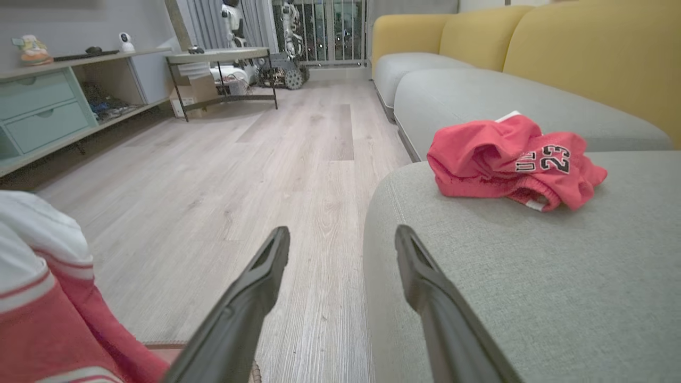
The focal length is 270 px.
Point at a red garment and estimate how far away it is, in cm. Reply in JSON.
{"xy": [495, 160], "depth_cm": 32.1}
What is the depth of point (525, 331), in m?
0.221
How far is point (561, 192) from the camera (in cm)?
30.0
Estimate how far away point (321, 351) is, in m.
0.567
